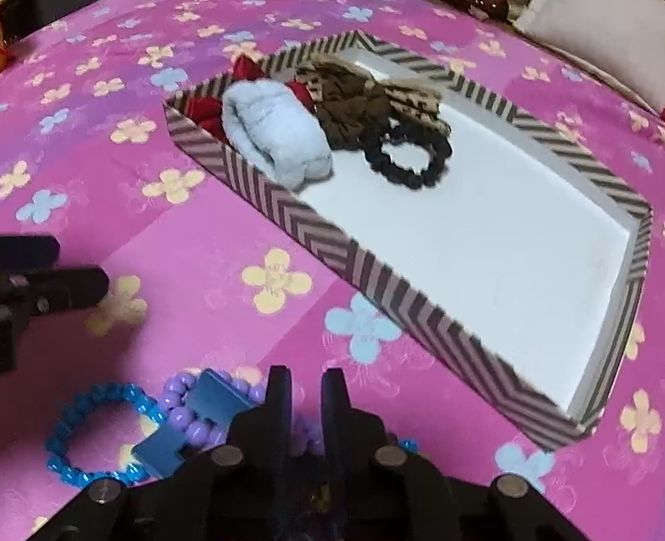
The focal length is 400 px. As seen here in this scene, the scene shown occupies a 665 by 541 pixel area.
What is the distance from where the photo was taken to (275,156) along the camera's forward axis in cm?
23.3

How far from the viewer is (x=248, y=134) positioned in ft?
0.818

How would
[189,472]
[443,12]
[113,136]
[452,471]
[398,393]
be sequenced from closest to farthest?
[189,472]
[452,471]
[398,393]
[113,136]
[443,12]

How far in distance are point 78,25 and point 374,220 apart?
645 millimetres

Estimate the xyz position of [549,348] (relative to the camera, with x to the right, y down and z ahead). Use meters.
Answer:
(0.128, 0.044, 0.205)

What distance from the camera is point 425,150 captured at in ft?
0.969

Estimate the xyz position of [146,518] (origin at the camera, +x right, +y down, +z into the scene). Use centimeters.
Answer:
(-3.6, 4.9, 6.1)

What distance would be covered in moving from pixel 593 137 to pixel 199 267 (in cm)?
43.8

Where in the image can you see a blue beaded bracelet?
(95, 439)

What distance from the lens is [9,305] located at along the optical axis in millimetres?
97

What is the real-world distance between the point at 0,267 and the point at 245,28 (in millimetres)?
438

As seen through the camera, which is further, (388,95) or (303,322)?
(388,95)

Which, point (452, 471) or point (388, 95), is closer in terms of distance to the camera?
point (452, 471)

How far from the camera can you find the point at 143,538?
59 millimetres

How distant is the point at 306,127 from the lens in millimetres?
242

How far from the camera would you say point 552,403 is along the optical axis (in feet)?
0.480

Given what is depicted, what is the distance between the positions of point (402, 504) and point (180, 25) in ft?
1.924

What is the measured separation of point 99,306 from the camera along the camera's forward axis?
194 millimetres
